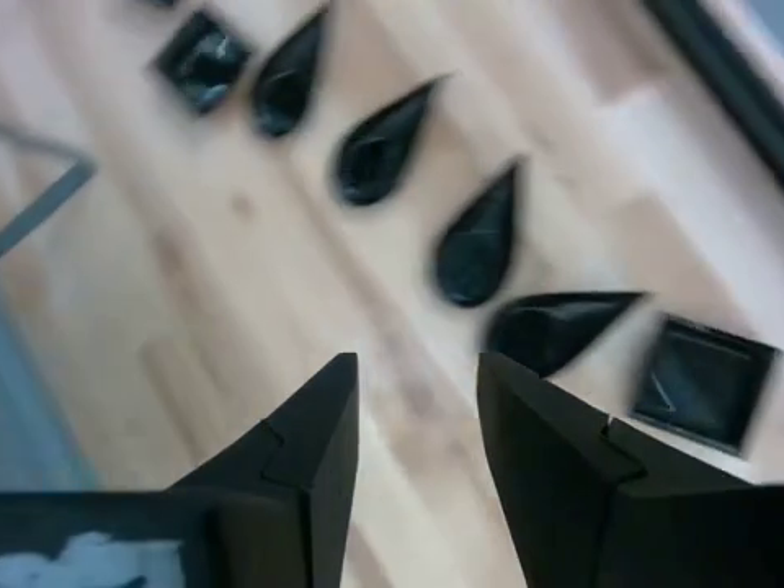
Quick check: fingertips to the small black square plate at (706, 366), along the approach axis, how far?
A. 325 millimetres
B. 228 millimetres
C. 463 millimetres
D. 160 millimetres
D
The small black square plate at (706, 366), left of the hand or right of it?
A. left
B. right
B
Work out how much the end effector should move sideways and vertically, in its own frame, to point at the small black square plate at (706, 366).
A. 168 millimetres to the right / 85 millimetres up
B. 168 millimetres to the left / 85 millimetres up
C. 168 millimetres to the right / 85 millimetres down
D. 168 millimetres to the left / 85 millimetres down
C
